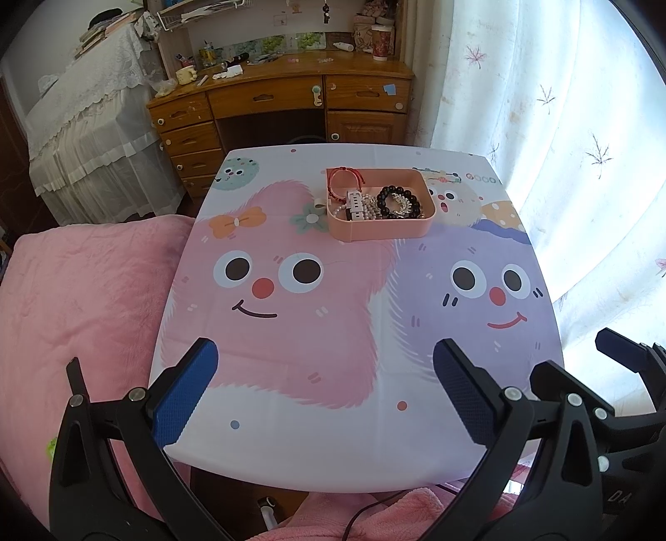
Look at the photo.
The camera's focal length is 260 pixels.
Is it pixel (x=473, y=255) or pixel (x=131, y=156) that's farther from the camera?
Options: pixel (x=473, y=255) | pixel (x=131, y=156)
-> pixel (x=131, y=156)
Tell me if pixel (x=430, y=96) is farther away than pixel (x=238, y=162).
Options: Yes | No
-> Yes
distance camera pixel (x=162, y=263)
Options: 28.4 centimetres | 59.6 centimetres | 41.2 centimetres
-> 59.6 centimetres
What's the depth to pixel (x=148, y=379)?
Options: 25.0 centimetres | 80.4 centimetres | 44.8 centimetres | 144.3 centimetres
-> 44.8 centimetres
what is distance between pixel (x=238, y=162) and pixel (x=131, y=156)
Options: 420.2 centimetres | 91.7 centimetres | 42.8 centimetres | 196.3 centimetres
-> 91.7 centimetres
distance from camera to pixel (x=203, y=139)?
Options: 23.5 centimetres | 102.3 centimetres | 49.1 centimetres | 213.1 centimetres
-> 102.3 centimetres
